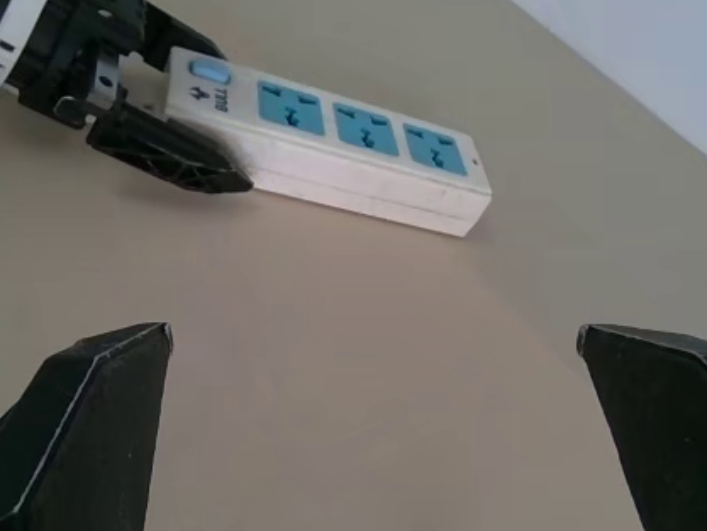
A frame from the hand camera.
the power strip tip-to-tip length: 17.9cm.
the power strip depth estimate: 33.4cm.
